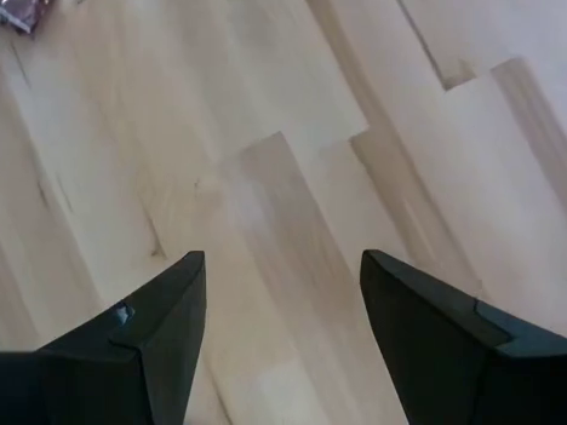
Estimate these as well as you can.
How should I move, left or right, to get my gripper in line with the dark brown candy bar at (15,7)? Pretty sure it's left.
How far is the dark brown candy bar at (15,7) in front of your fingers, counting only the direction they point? Approx. 144 millimetres.
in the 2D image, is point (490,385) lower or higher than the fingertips Point (490,385) is lower in the 2D image.
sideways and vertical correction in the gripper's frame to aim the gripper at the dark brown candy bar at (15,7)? It's 145 millimetres left and 82 millimetres up.
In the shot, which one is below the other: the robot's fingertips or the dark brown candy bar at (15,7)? The robot's fingertips appear below the dark brown candy bar at (15,7) in the shot.
